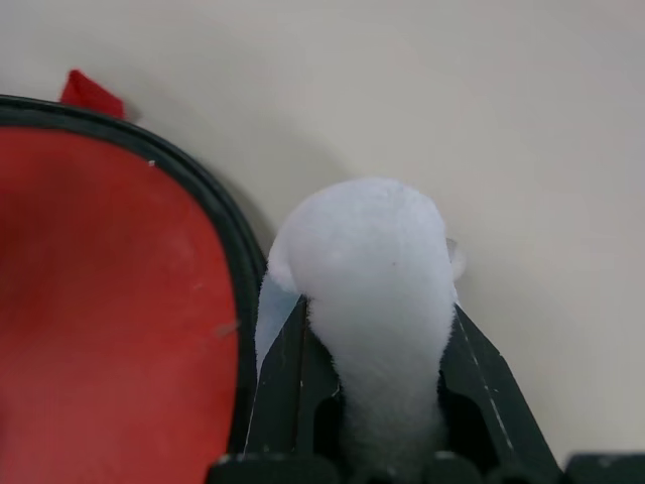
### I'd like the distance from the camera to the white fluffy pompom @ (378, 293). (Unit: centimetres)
6.5cm

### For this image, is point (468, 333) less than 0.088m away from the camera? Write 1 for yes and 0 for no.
1

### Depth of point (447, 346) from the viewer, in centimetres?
6.6cm

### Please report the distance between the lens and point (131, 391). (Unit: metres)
0.125m

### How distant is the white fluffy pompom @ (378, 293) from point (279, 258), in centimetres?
2.8cm

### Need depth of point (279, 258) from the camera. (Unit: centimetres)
8.6cm

